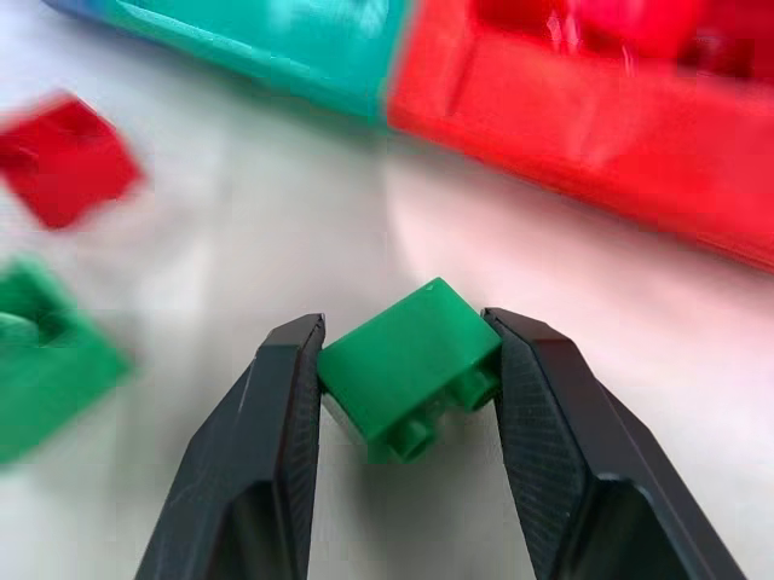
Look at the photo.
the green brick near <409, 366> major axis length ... 0.03 m
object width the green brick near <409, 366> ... 0.02 m
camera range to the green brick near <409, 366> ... 0.08 m
